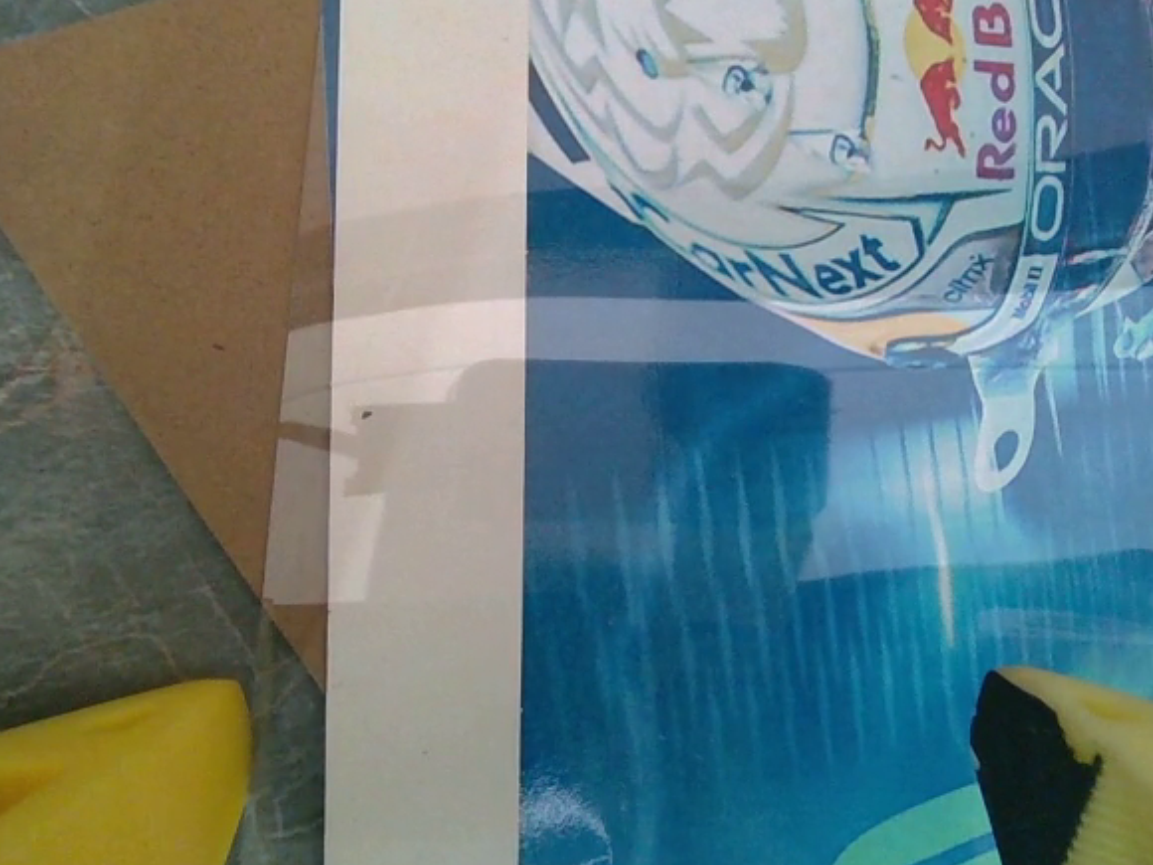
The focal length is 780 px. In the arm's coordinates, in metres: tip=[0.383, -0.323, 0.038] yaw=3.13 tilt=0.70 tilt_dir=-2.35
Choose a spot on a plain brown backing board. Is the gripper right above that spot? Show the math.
Plain brown backing board: at (154, 142)
Going straight down, the gripper lands at: (552, 673)
Gap right in the image ≈ -0.050 m
Gap up in the image ≈ 0.067 m
Image right, in the arm's axes = (cos(yaw), sin(yaw)) = (cos(3.13), sin(3.13)) = (-1.000, 0.012)
Image up, in the arm's axes = (-sin(yaw), cos(yaw)) = (-0.012, -1.000)
Move = gap right * image right + gap up * image up = -0.050 * (-1.000, 0.012) + 0.067 * (-0.012, -1.000) = (0.049, -0.068) m
Target = tip + move = (0.383, -0.323) + (0.049, -0.068) = (0.432, -0.391) m
Distance to move = sqrt(0.049^2 + (-0.068)^2) = 0.084 m
Lined up (within 0.02 m)? 0.084 >= 0.02, so no
